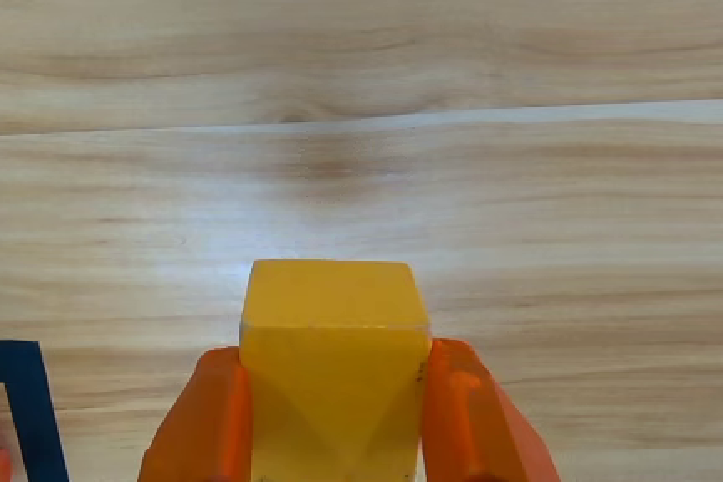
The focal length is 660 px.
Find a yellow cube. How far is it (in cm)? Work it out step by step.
Location: (335, 332)
Opposite edges: (248, 372), (423, 375)
Size in the image = √((423 − 248)² + (375 − 372)²) = 175 px
Actual size ≈ 3.6 cm
Depth = focal length × actual size / size in the image = 660 × 3.6 / 175 = 13.6 cm
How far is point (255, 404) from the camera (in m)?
0.14
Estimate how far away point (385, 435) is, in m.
0.14
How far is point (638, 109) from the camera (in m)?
0.25
